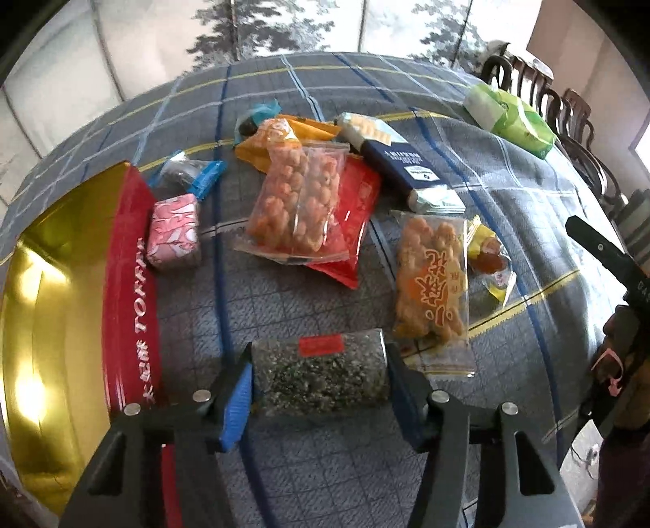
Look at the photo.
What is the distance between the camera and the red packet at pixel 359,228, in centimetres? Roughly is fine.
15 centimetres
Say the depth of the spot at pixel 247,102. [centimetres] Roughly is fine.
24 centimetres
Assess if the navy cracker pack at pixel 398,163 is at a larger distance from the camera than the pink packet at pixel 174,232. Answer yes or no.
Yes
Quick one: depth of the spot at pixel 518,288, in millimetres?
144 millimetres
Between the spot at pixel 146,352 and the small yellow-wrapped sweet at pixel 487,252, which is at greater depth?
The small yellow-wrapped sweet at pixel 487,252
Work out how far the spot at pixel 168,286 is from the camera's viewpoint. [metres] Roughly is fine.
0.14 metres
